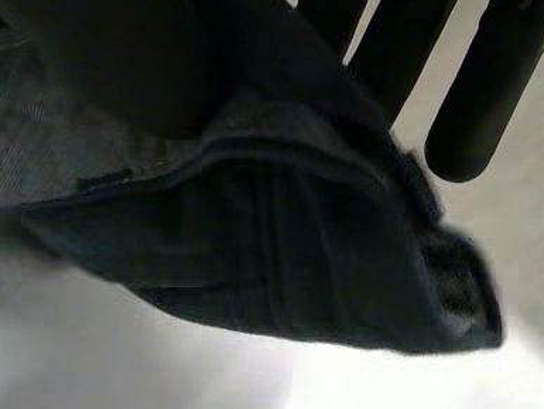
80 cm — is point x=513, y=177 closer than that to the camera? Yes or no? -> Yes.
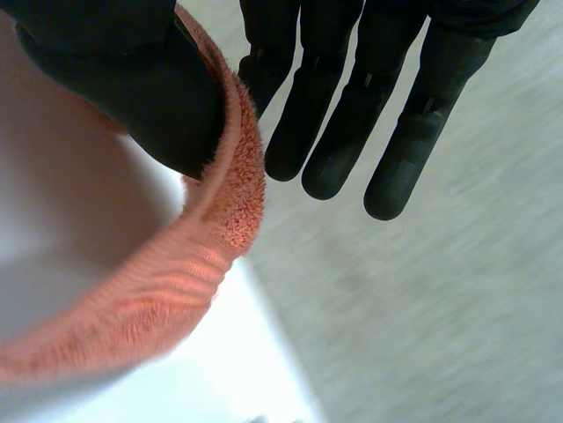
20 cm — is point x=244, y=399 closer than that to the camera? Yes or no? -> No.
